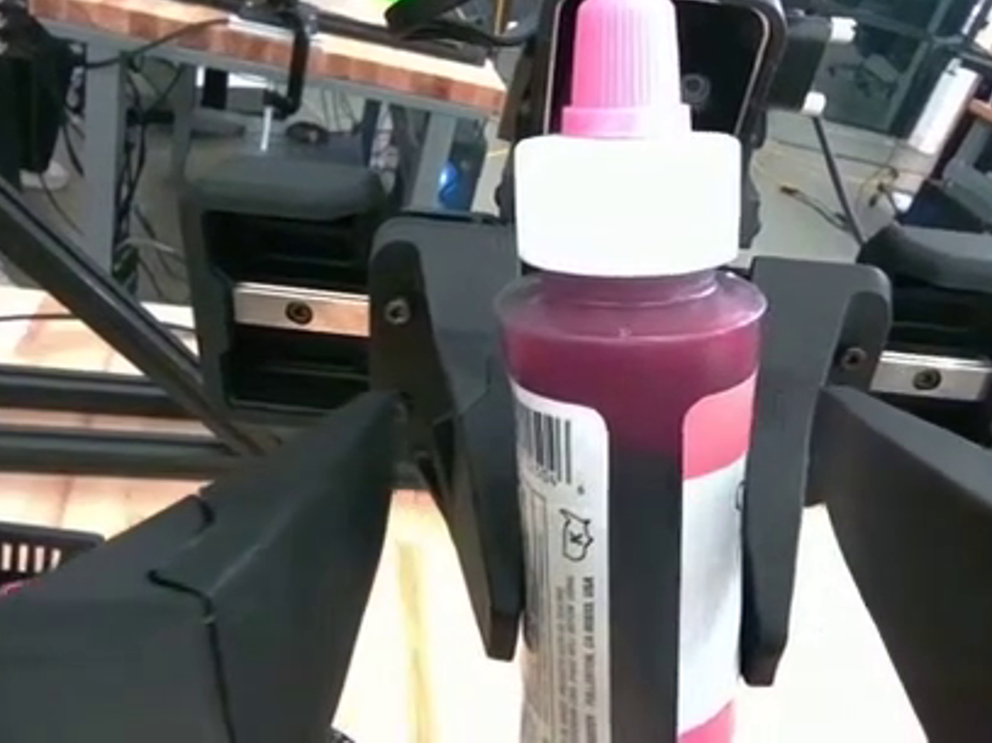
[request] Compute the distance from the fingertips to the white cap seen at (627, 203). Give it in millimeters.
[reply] The distance separating the white cap seen at (627, 203) from the fingertips is 36 mm.
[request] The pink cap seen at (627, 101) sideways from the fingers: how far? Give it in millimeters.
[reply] The side-to-side move that centers the gripper on the pink cap seen at (627, 101) is 2 mm left.
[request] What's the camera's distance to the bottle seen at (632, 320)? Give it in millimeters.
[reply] The camera sees the bottle seen at (632, 320) at a depth of 91 mm.
